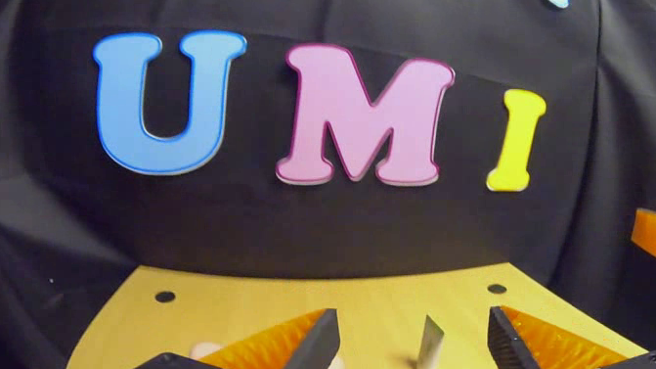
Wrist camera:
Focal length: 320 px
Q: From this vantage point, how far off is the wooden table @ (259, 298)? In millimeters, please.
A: 663 mm.
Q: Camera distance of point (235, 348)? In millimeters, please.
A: 101 mm.
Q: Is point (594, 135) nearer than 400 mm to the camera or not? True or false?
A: False.
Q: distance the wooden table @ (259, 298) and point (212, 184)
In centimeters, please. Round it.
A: 30 cm.
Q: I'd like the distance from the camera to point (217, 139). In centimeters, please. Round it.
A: 59 cm.
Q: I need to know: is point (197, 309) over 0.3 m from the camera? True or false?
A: True.
